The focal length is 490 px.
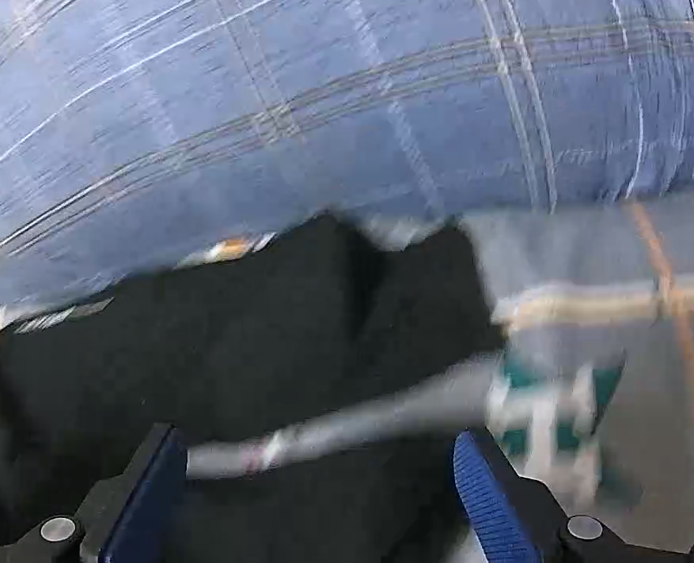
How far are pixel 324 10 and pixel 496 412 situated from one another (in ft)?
0.816

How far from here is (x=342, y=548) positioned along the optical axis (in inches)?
7.59

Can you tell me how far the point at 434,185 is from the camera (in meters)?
0.330

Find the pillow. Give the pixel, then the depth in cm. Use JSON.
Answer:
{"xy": [305, 36], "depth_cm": 27.4}

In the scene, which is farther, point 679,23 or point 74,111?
point 74,111

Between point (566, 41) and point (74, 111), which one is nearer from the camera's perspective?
point (566, 41)

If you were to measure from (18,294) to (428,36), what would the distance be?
0.487m

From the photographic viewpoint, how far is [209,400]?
280mm

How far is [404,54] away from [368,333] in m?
0.168

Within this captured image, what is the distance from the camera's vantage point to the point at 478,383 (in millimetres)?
248

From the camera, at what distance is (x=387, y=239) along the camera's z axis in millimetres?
345

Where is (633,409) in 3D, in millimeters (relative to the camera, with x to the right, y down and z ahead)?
(145, 62, 208)

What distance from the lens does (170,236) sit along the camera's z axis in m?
0.388

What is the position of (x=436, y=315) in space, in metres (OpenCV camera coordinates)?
(0.051, 0.019, 0.272)

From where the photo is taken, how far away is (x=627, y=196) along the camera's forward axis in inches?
12.30

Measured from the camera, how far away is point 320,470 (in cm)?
22.5

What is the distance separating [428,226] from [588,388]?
0.547 ft

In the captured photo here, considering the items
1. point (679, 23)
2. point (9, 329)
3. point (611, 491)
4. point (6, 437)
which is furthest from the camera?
point (9, 329)
